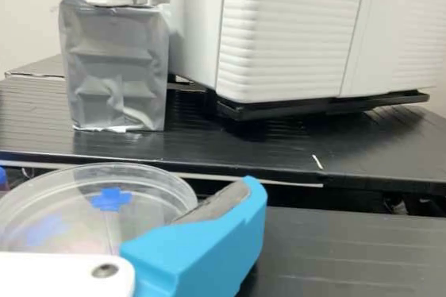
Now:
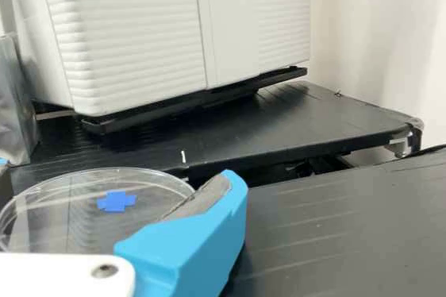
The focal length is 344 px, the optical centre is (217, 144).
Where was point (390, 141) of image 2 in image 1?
out of view
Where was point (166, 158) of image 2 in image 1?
[297, 158]
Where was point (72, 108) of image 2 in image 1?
[212, 88]
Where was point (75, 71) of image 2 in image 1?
[232, 55]
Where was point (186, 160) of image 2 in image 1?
[321, 165]
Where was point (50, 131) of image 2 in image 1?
[173, 102]
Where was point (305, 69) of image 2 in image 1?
[427, 95]
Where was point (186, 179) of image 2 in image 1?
[320, 186]
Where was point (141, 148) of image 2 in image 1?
[267, 141]
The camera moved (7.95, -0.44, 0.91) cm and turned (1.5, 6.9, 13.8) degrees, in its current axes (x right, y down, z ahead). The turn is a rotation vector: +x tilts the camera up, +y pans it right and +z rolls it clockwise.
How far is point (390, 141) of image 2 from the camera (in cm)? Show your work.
In image 1: out of view, so can't triangulate
Depth by eye ≈ 29.9 cm
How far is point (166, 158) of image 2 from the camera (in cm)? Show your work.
In image 1: (297, 158)
Lens distortion: small
With the camera's turn undone = (297, 158) rotated by (-1.5, -6.9, -13.8) degrees = (257, 152)
Disparity in x = 257 - 166 = 91 px
Pixels from centre = 257 - 217 = 40 px
Depth = (focal length × move right - pixels from centre × move ahead) / disparity = (344 × 7.95 - 40 × 0.91) / 91 = (2734.8 - 36.4) / 91 = 2698.4 / 91 = 29.7 cm
